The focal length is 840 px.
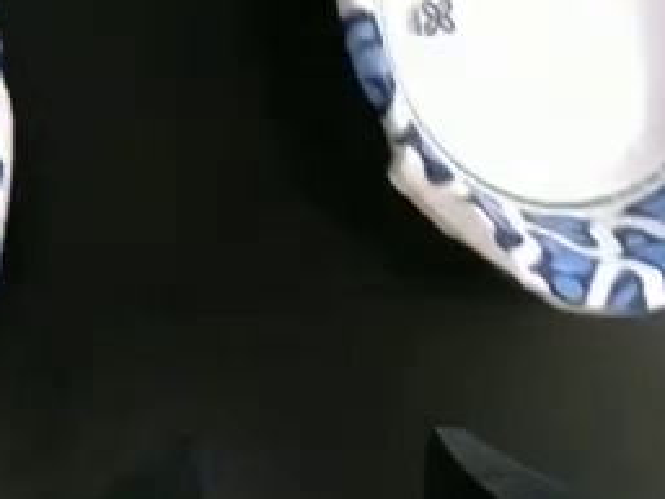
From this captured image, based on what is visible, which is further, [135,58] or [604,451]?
[604,451]

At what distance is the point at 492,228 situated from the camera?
0.763 ft

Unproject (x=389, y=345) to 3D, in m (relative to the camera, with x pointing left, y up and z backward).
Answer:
(-0.018, -0.031, -0.269)

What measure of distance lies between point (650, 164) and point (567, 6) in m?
0.059

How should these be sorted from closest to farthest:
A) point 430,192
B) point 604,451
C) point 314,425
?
point 430,192 → point 314,425 → point 604,451

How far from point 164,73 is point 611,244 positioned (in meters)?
0.144

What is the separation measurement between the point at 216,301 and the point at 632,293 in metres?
0.121

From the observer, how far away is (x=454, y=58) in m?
0.279

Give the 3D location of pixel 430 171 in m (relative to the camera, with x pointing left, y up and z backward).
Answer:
(-0.025, 0.020, -0.228)

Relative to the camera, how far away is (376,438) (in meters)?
0.266

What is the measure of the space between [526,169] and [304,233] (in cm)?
7.7

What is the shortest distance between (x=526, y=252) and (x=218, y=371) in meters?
0.095

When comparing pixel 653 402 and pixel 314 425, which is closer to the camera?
pixel 314 425

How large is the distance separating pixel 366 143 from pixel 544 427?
4.44 inches

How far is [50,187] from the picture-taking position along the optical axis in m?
0.238

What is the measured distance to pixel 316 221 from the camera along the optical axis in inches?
10.37

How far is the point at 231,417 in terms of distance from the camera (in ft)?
0.824

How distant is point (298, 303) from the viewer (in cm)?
26.0

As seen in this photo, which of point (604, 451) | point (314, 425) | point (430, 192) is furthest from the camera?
point (604, 451)

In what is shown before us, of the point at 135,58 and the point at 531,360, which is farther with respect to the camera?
the point at 531,360

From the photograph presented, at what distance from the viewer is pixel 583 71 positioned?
0.292 metres

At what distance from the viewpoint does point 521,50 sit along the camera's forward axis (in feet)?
0.938

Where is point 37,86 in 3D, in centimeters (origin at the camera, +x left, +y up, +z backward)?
(8.5, 4.6, -23.9)
